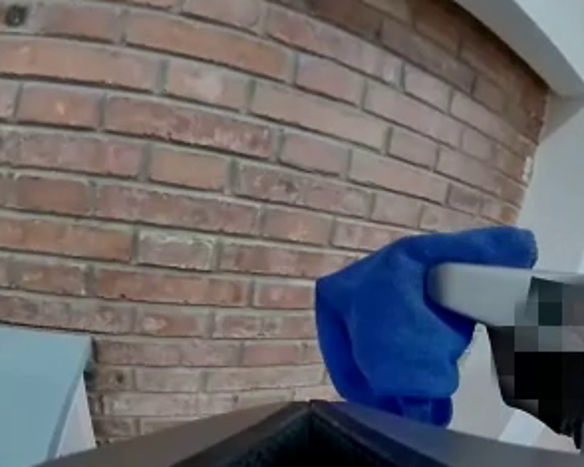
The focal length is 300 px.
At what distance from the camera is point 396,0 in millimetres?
444

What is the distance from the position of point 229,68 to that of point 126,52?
0.140 metres

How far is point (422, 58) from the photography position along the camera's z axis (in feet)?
1.600

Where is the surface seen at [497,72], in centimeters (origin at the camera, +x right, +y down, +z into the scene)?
(45.4, -37.4, 55.4)

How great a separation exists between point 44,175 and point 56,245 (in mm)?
97

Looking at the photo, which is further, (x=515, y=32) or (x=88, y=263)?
(x=515, y=32)

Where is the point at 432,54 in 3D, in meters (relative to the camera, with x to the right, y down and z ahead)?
(0.256, -0.342, 0.492)

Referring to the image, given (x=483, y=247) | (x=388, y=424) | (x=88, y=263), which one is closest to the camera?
(x=388, y=424)

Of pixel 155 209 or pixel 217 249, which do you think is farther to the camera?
pixel 217 249

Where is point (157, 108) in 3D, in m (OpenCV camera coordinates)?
(-0.180, -0.169, 0.378)

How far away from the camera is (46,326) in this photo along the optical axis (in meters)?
0.383

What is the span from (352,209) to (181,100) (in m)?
0.316

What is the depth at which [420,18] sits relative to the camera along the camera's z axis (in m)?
0.467

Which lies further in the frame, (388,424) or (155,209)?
(155,209)

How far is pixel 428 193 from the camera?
56.1 centimetres

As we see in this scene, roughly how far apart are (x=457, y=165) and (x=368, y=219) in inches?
9.65

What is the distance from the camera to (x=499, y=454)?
2.12 inches

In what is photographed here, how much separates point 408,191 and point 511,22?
0.388m

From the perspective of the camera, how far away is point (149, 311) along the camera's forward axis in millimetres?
434

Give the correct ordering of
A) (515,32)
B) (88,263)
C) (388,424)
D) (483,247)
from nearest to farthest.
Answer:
(388,424) < (483,247) < (88,263) < (515,32)

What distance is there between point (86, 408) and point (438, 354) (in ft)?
1.747

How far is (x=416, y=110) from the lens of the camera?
0.508 metres

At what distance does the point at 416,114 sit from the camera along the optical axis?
1.675 ft
